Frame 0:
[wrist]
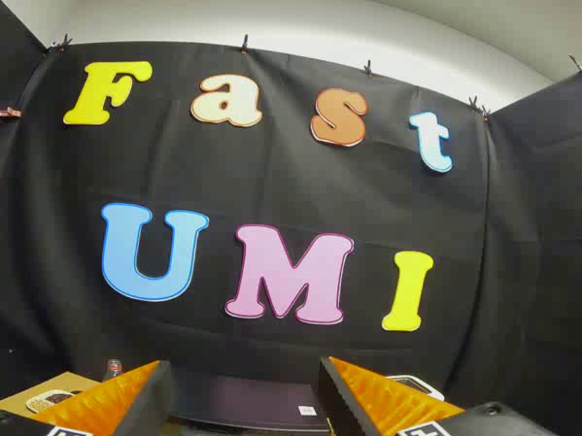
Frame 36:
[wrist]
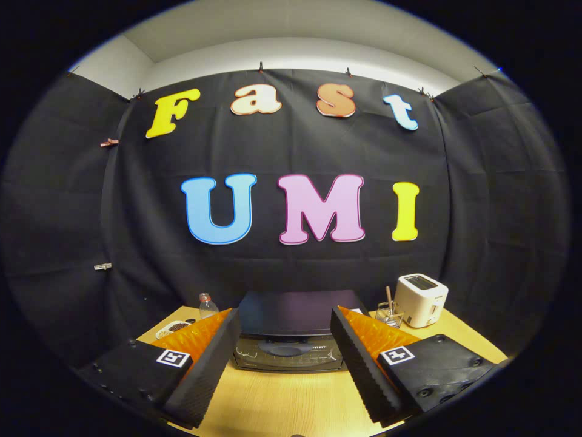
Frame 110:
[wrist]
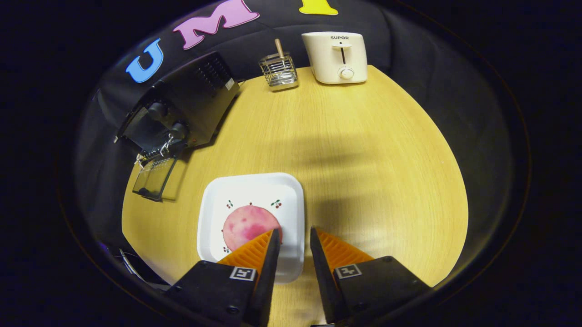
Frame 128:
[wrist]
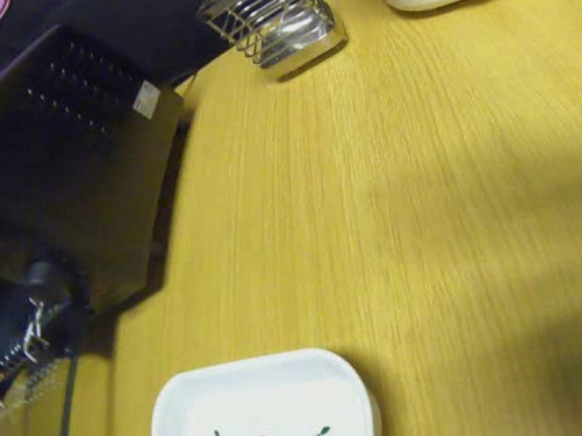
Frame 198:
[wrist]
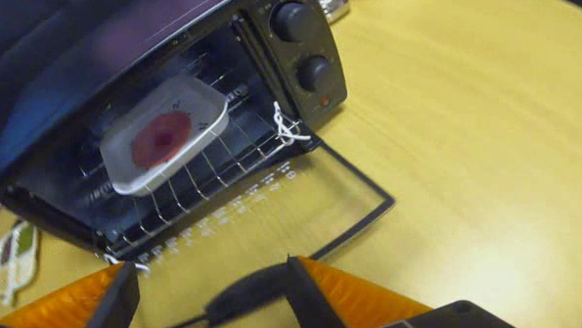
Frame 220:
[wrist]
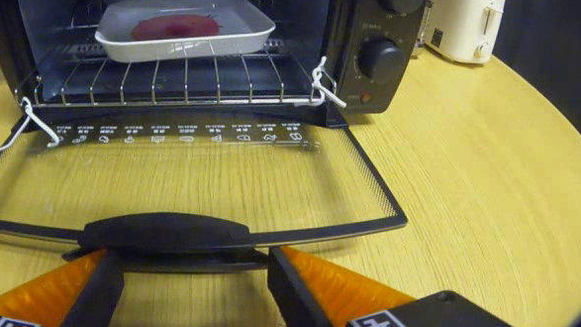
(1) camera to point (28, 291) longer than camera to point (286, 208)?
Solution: no
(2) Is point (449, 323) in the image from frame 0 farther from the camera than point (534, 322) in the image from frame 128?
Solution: yes
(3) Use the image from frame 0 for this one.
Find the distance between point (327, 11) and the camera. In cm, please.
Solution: 138.9 centimeters
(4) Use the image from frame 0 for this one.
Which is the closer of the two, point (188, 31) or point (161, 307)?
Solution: point (161, 307)
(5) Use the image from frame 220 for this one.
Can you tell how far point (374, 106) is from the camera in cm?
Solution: 28.1 centimeters
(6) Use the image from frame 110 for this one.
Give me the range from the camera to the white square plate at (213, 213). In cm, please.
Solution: 19.4 centimeters
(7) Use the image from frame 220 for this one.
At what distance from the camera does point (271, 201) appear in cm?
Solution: 22.1 centimeters
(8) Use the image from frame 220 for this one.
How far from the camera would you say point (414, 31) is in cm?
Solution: 22.5 centimeters
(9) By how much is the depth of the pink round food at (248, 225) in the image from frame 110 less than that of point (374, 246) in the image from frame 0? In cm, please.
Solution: 82.2 centimeters
